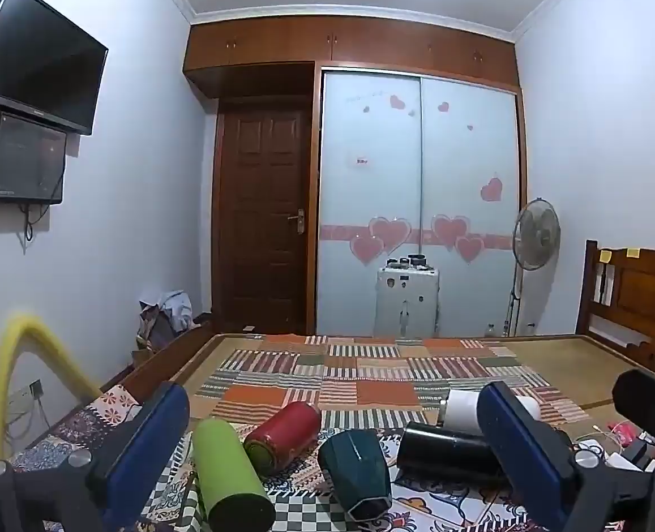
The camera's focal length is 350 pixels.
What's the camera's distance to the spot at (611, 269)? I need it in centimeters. 130.8cm
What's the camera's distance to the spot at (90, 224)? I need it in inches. 53.5in
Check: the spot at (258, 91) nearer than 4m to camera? Yes
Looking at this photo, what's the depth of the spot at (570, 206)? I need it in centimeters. 169.4cm
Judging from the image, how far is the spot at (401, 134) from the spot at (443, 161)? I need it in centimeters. 33.9cm
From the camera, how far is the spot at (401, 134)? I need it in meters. 2.241m
